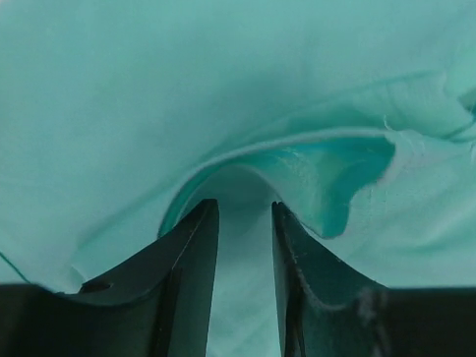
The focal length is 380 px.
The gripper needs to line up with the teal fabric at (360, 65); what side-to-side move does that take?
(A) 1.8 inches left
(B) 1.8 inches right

B

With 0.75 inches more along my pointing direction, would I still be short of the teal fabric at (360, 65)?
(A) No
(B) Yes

B

